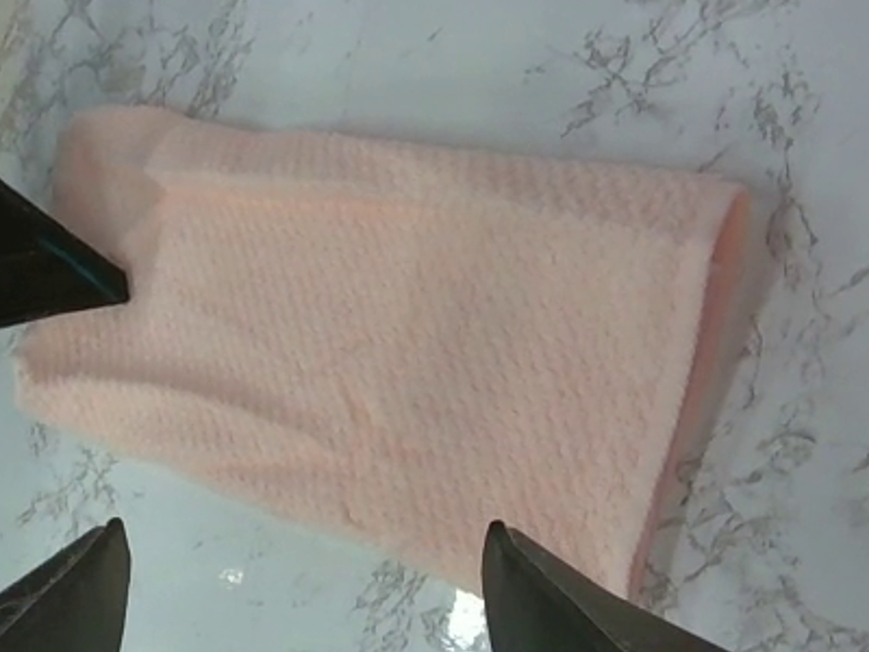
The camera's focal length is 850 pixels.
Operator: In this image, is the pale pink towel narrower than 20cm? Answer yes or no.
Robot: Yes
